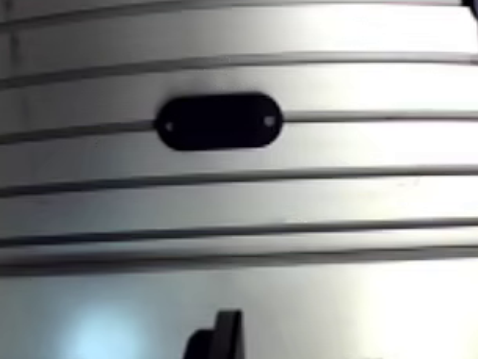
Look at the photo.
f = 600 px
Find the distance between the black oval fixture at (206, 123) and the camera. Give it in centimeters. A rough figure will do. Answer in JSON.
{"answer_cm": 47}
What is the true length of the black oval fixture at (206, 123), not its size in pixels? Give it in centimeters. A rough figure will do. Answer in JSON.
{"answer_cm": 11}
